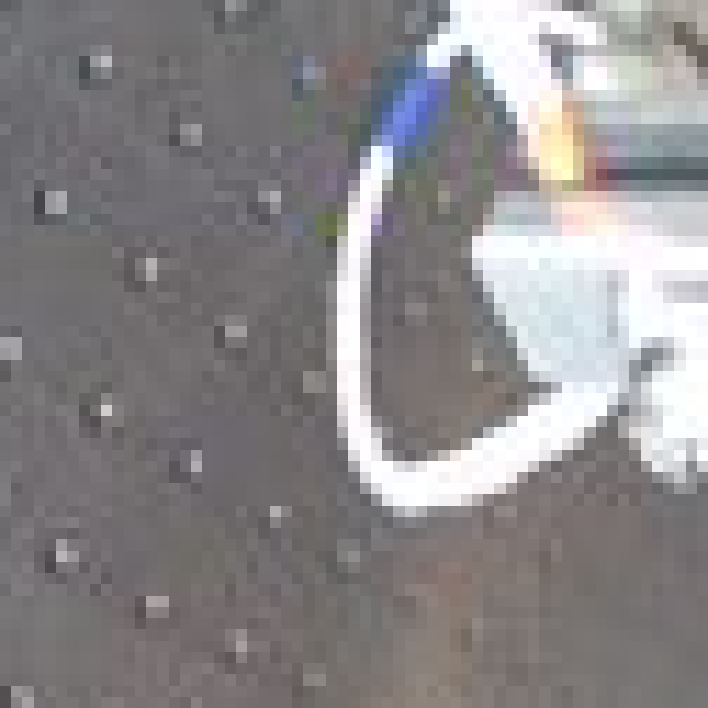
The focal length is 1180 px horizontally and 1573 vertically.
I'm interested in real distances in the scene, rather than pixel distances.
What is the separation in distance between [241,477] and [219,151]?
57 mm

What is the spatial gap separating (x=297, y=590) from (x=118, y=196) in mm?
86

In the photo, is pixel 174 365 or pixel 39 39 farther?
pixel 174 365

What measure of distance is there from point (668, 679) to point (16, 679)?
0.236 metres

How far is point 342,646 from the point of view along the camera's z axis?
11.60 inches

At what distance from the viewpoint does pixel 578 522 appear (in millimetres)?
352

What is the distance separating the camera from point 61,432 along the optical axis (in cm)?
24.1

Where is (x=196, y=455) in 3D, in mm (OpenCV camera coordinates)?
(-35, 17, 264)

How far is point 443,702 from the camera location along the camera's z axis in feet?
1.048

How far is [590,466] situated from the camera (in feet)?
1.162

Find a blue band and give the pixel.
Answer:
(421, 95)

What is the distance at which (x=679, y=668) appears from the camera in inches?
15.51

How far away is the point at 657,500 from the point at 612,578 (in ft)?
0.092

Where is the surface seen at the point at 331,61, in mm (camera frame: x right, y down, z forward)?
(-5, -53, 281)

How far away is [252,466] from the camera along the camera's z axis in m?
0.274

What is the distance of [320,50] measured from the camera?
27.9 centimetres

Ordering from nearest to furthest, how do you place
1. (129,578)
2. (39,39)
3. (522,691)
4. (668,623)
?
(39,39)
(129,578)
(522,691)
(668,623)

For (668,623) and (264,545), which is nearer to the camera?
(264,545)
